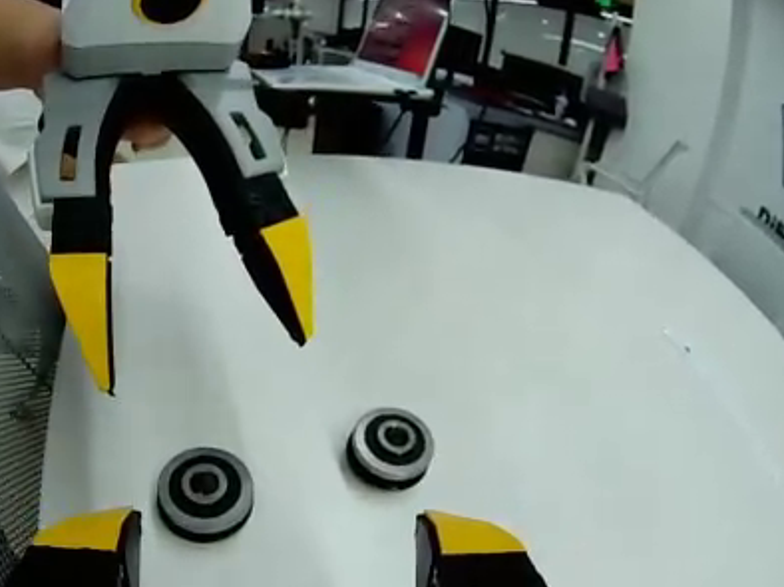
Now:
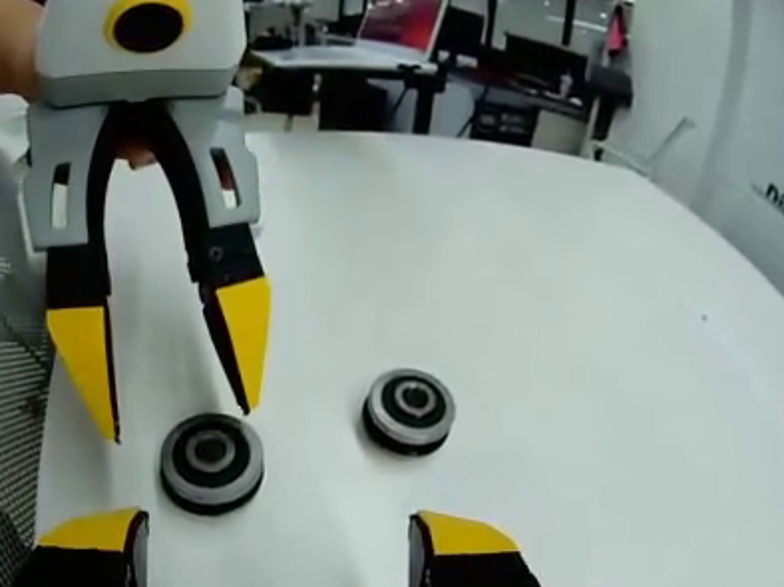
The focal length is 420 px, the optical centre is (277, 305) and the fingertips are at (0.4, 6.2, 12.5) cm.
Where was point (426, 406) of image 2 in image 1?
[407, 445]
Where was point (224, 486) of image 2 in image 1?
[217, 517]
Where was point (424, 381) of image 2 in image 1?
[406, 419]
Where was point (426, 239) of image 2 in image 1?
[415, 270]
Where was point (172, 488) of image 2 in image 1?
[167, 516]
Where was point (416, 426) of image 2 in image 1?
[397, 463]
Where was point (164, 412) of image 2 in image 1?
[160, 445]
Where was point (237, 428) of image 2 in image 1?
[230, 463]
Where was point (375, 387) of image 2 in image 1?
[359, 424]
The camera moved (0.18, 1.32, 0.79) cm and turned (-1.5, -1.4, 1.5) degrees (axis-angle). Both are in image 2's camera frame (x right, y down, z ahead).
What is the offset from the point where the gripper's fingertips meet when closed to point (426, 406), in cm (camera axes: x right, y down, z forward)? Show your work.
In image 1: (407, 445)
Lens distortion: too large to triangulate
Depth ≈ 17.5 cm
Right of the camera ≈ 6.6 cm
Down from the camera ≈ 4.5 cm
From the fingertips = (right, down, depth) - fingertips = (6.6, 4.5, 17.5) - (0.4, 6.2, 12.5) = (6.2, -1.7, 5.0) cm
Would closing now pinch that exact spot? no
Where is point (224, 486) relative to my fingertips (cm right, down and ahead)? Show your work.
In image 1: (217, 517)
Lens distortion: too large to triangulate
Depth ≈ 14.8 cm
Right of the camera ≈ -2.0 cm
Down from the camera ≈ 6.8 cm
From the fingertips = (right, down, depth) - fingertips = (-2.0, 6.8, 14.8) - (0.4, 6.2, 12.5) = (-2.4, 0.6, 2.3) cm
Would closing now pinch that exact spot? no
